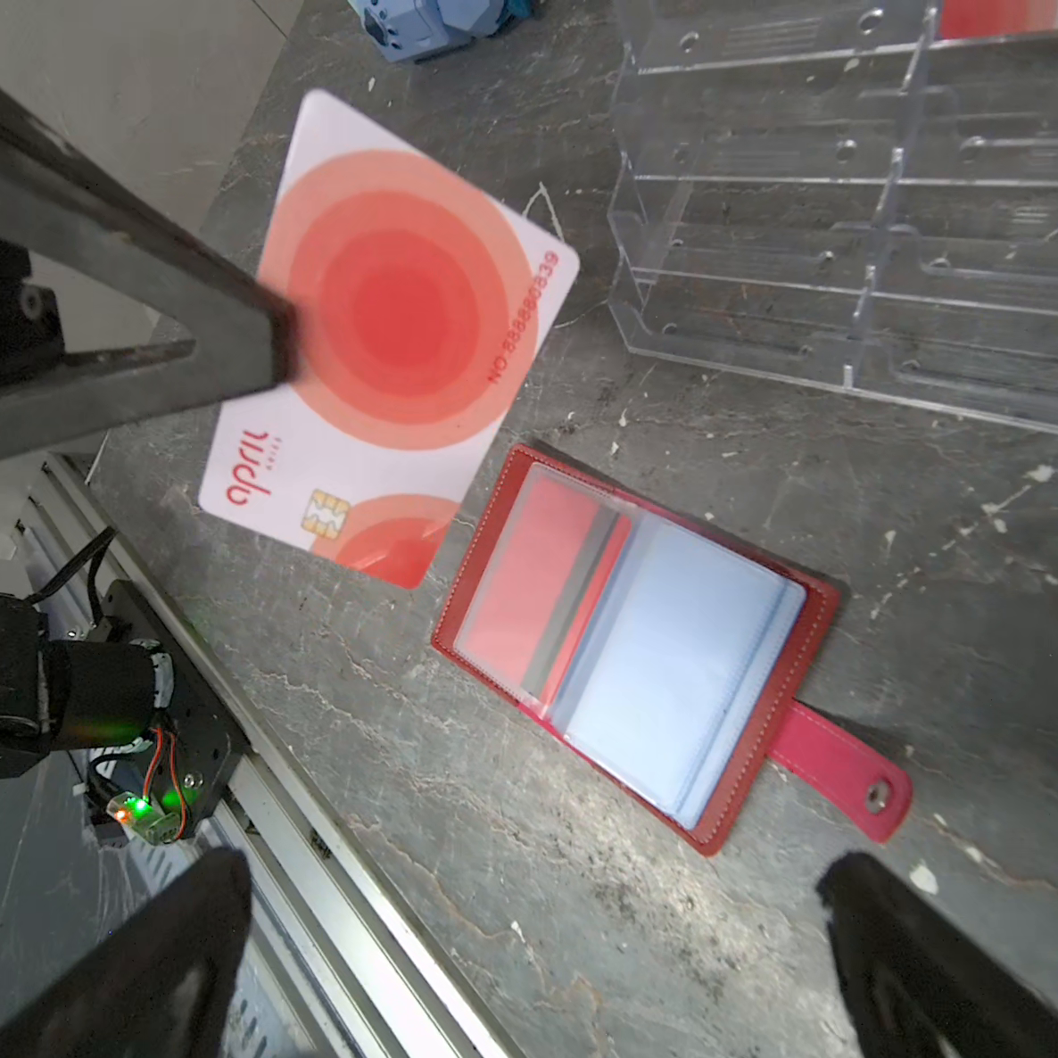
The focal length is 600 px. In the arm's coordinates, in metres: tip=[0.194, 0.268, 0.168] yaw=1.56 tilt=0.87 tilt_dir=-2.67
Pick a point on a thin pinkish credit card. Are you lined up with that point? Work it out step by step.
Thin pinkish credit card: at (426, 284)
Going straight down, the gripper lands at: (734, 784)
Error right in the image: about -0.015 m
Error up in the image: about 0.098 m
Image right, in the arm's axes = (cos(yaw), sin(yaw)) = (cos(1.56), sin(1.56)) = (0.011, 1.000)
Image up, in the arm's axes = (-sin(yaw), cos(yaw)) = (-1.000, 0.011)
Move = error right * image right + error up * image up = -0.015 * (0.011, 1.000) + 0.098 * (-1.000, 0.011) = (-0.098, -0.014) m
Goal = tip + move = (0.194, 0.268) + (-0.098, -0.014) = (0.096, 0.254) m
Distance to move = sqrt((-0.098)^2 + (-0.014)^2) = 0.099 m
Lined up (within 0.02 m)? 0.099 >= 0.02, so no
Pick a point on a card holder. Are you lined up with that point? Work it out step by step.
Card holder: at (640, 630)
Going straight down, the gripper lands at: (734, 784)
Error right in the image: about -0.032 m
Error up in the image: about 0.055 m
Image right, in the arm's axes = (cos(yaw), sin(yaw)) = (cos(1.56), sin(1.56)) = (0.011, 1.000)
Image up, in the arm's axes = (-sin(yaw), cos(yaw)) = (-1.000, 0.011)
Move = error right * image right + error up * image up = -0.032 * (0.011, 1.000) + 0.055 * (-1.000, 0.011) = (-0.055, -0.031) m
Goal = tip + move = (0.194, 0.268) + (-0.055, -0.031) = (0.139, 0.237) m
Distance to move = sqrt((-0.055)^2 + (-0.031)^2) = 0.063 m
Lined up (within 0.02 m)? 0.063 >= 0.02, so no
